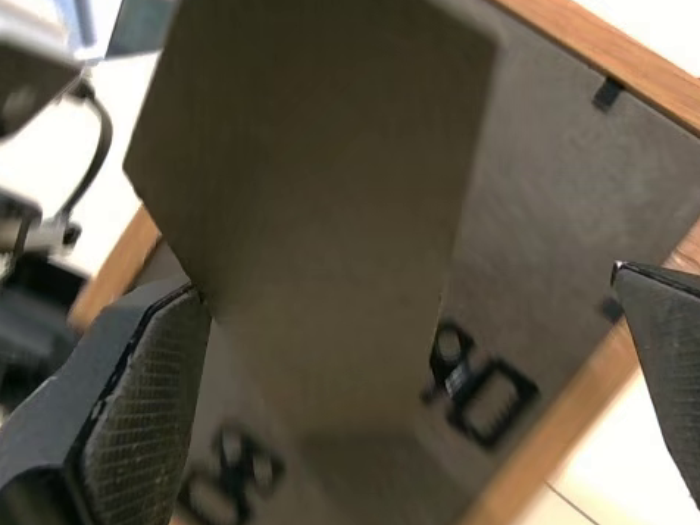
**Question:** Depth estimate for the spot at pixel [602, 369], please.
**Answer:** ~143 millimetres

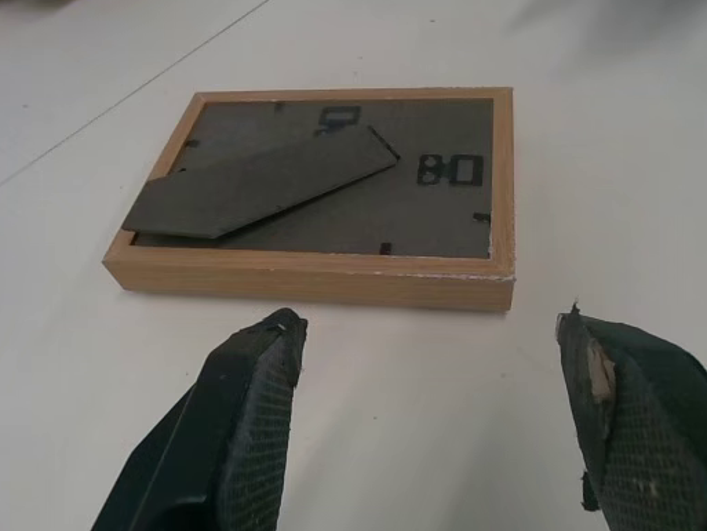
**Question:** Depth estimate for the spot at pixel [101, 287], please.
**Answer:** ~241 millimetres

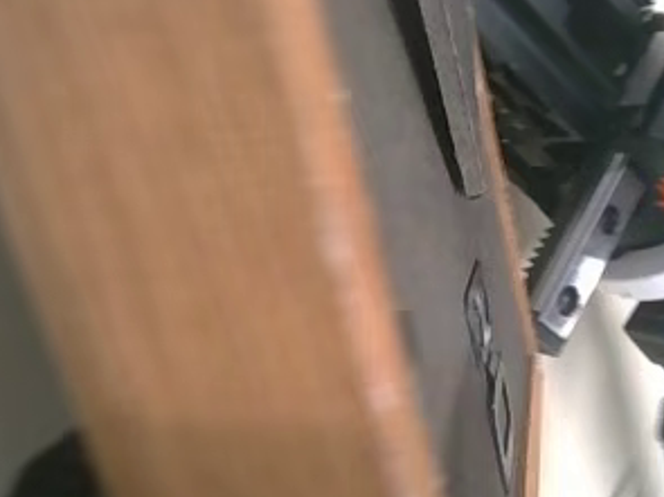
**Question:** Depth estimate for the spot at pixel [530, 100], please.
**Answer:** ~180 millimetres

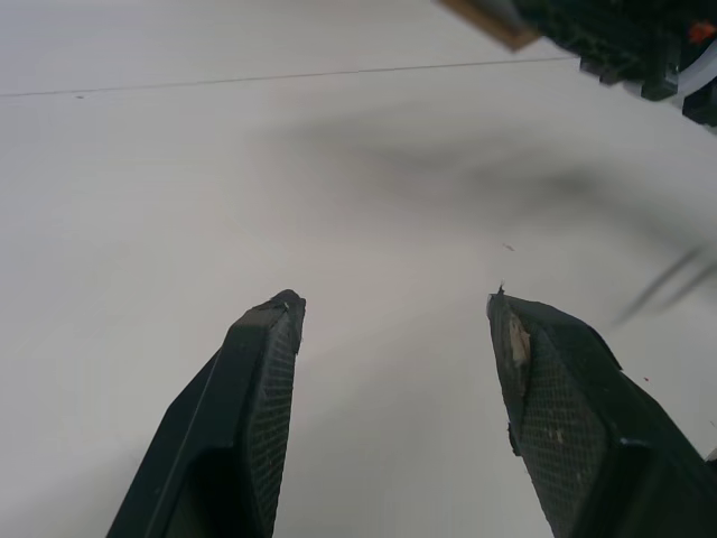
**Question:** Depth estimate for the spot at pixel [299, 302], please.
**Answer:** ~104 millimetres

